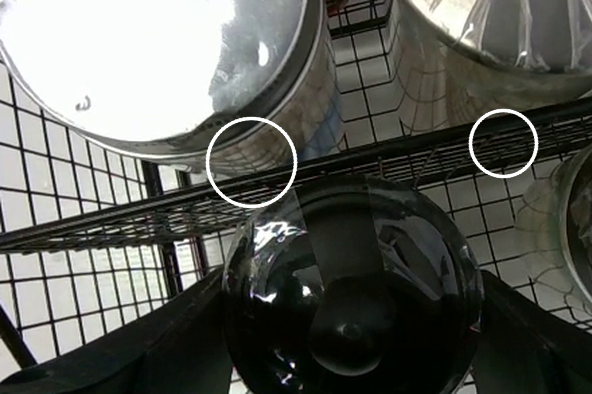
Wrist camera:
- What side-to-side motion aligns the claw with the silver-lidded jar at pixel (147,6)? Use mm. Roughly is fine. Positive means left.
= 34
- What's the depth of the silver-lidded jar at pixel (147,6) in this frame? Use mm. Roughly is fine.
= 88
